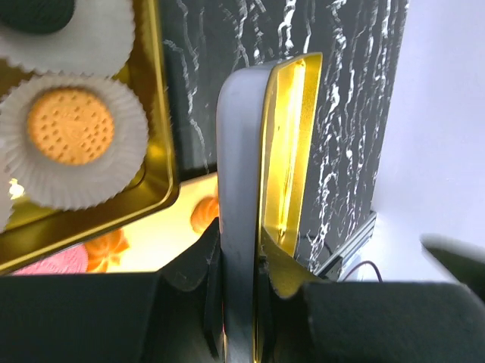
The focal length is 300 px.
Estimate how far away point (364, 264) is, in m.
0.859
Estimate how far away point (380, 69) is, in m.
0.548
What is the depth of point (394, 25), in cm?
53.8
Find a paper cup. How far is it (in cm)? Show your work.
Position in the image: (57, 185)
Endpoints: (73, 76), (73, 209)
Size in pixels = 209 − 76 = 133 px
Actual size ≈ 8.0 cm
Depth = focal length × actual size / size in pixels = 300 × 8.0 / 133 = 18.0 cm
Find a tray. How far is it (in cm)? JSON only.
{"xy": [38, 231], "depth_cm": 17.8}
